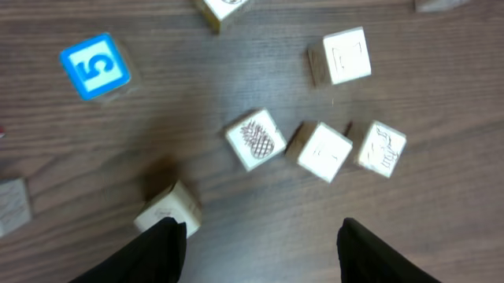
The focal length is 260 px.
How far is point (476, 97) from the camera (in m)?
0.22
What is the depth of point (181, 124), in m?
0.19
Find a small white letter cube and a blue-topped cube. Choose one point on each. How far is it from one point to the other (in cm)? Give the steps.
Small white letter cube: at (319, 149), depth: about 17.2 cm
Blue-topped cube: at (93, 63), depth: about 14.6 cm
Gap across the image: about 14.6 cm
Depth gap = 17.2 - 14.6 = 2.6 cm
Total distance = sqrt(gap across the image^2 + depth gap^2) = sqrt(14.6^2 + 2.6^2) = 14.8 cm
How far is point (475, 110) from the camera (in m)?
0.22
